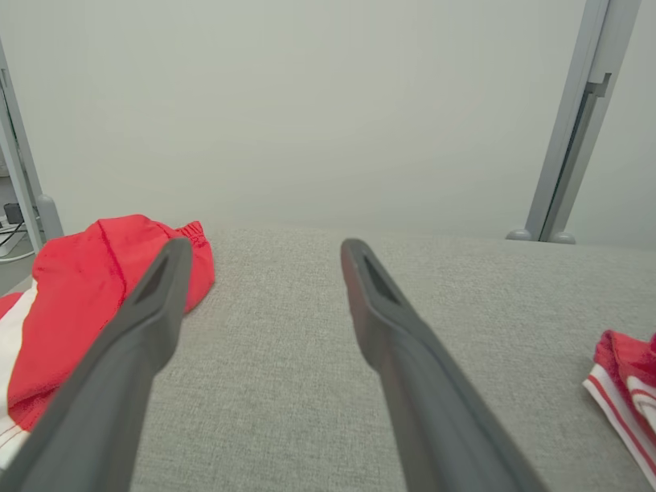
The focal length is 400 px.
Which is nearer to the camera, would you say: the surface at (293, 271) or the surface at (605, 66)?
The surface at (293, 271)
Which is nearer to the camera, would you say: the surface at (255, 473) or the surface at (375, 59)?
The surface at (255, 473)
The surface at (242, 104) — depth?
66.2 cm
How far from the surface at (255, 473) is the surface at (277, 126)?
57.7 cm
